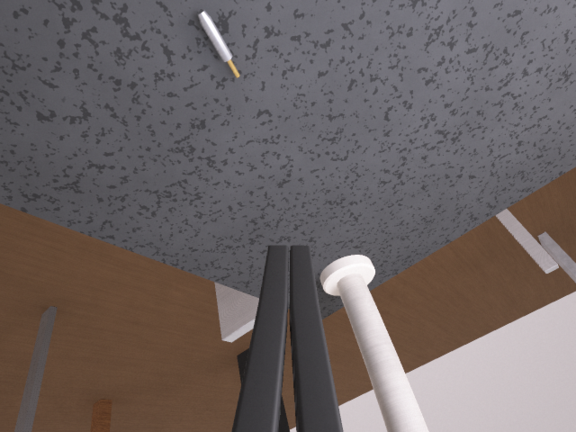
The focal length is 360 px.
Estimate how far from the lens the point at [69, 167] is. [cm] I'd say 33 cm.
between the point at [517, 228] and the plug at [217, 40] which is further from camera The point at [517, 228], by depth.
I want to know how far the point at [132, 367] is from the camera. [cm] The point at [132, 367] sits about 248 cm away.
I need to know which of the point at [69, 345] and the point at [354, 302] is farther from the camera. The point at [69, 345] is more distant.
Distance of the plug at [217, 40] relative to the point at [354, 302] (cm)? approx 40 cm
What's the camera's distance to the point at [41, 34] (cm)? Its depth is about 25 cm.
